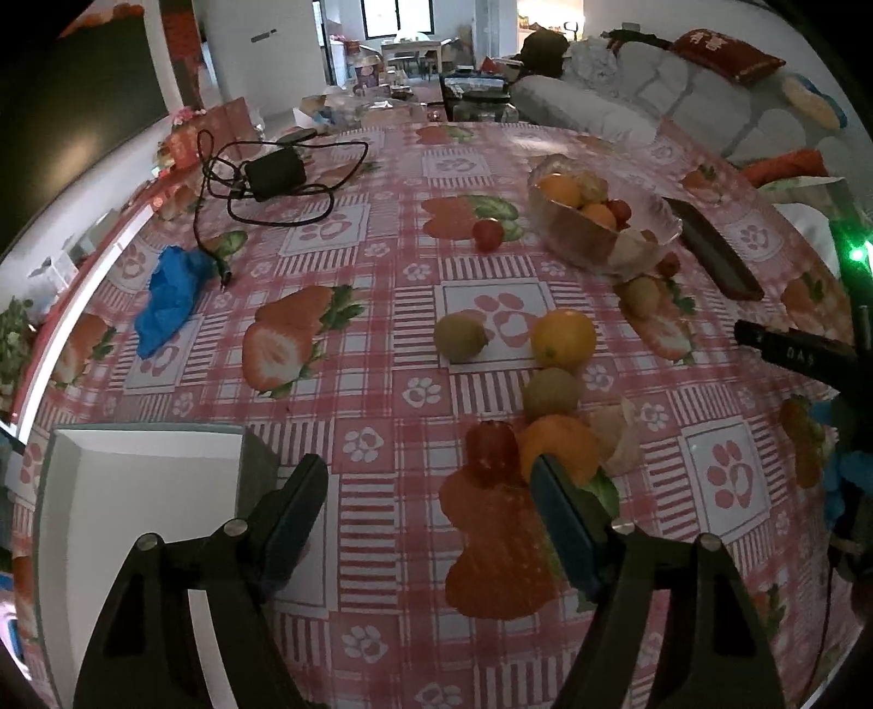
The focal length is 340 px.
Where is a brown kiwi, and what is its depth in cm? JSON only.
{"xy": [551, 390], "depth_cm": 14.4}
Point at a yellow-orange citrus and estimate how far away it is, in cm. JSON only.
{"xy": [564, 338], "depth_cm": 15.0}
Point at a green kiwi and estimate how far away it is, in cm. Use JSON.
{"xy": [461, 337], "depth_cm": 16.5}
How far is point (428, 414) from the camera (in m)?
0.163
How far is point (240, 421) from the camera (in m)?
0.165
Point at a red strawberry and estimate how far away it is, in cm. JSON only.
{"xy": [491, 452], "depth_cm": 13.5}
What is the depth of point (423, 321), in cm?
19.6
